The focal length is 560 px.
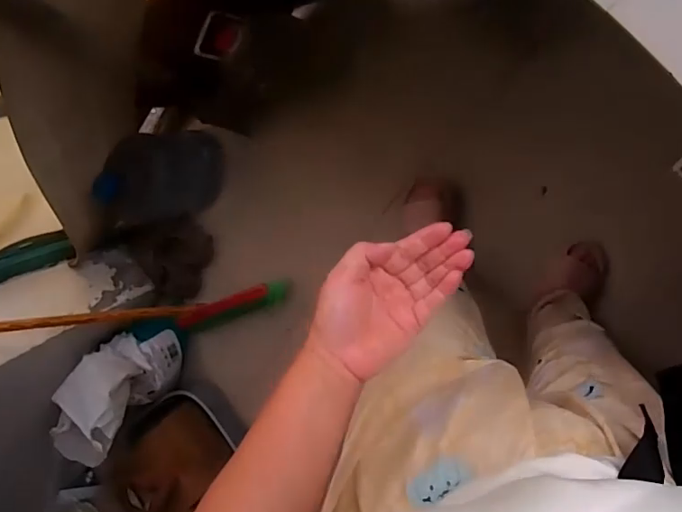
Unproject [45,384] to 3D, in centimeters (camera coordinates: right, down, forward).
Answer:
(-67.6, 24.1, 109.5)

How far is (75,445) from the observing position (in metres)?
1.14

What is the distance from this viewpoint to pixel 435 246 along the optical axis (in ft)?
1.43

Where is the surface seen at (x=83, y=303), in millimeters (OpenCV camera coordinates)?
(-633, 85, 1245)

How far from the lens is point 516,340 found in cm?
118.0

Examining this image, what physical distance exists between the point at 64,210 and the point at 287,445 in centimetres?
99.2

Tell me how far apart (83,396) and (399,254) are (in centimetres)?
96.8

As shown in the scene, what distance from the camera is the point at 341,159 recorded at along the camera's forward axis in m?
1.25

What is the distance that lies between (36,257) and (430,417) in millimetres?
1079

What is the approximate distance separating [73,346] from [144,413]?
40.2cm

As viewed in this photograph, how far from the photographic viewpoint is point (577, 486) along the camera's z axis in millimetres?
231

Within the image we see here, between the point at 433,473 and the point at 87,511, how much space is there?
5.829ft

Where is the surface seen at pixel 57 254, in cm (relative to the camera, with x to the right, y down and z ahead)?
(-68.1, -3.6, 120.2)

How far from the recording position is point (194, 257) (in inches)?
54.97

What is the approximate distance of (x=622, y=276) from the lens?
1075 millimetres

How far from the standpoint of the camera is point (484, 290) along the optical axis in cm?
119.9

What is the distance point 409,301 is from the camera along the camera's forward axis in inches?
17.47

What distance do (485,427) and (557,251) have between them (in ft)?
2.67
